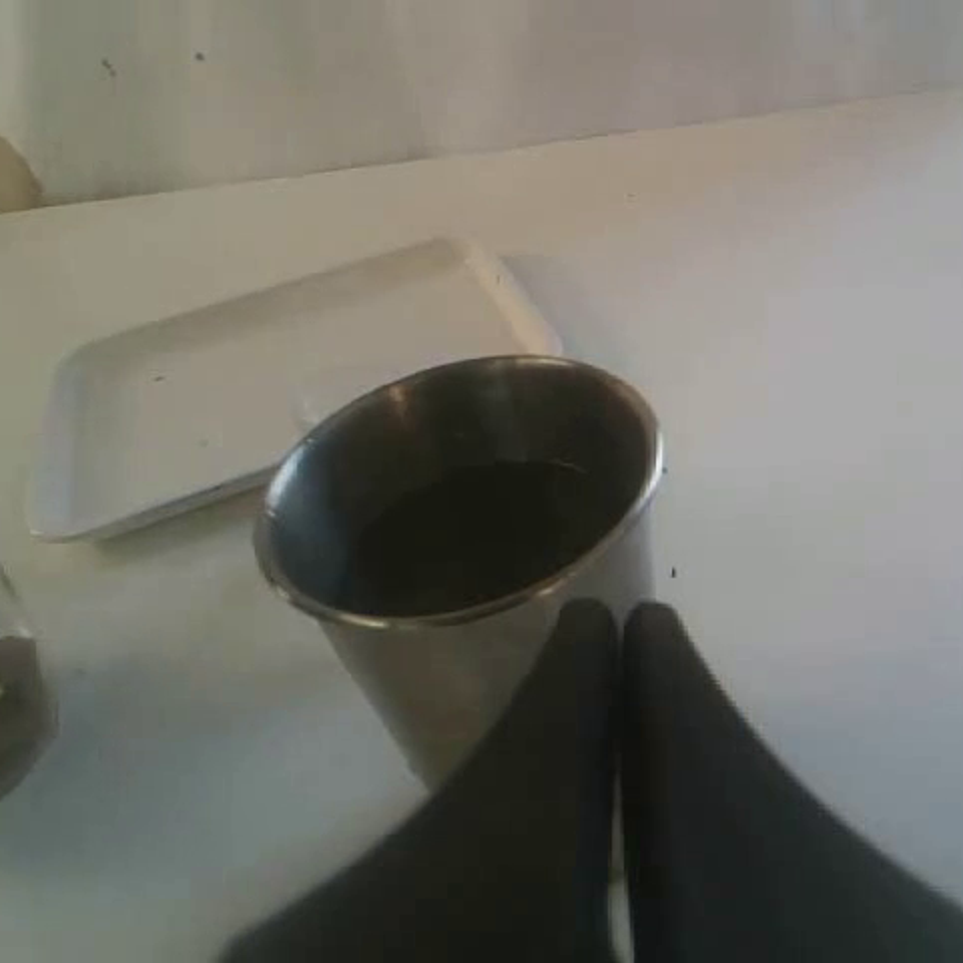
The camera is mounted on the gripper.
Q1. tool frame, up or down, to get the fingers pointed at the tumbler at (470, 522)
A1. down

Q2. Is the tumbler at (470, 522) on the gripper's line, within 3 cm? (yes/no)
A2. No

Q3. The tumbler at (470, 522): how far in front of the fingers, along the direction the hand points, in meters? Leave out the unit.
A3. 0.137

